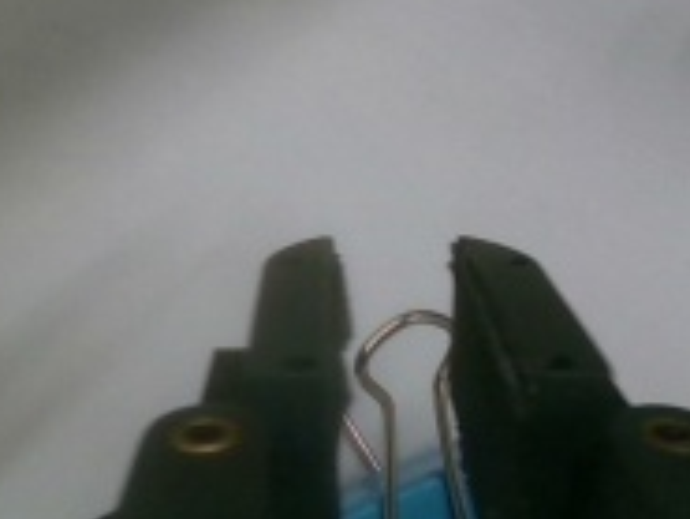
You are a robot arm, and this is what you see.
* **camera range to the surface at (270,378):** 7.8 cm
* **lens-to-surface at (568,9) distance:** 24.9 cm
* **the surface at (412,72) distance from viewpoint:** 21.2 cm
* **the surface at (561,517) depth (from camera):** 7.1 cm
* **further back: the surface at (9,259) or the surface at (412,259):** the surface at (412,259)
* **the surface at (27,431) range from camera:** 13.1 cm
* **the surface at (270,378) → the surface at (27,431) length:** 7.2 cm
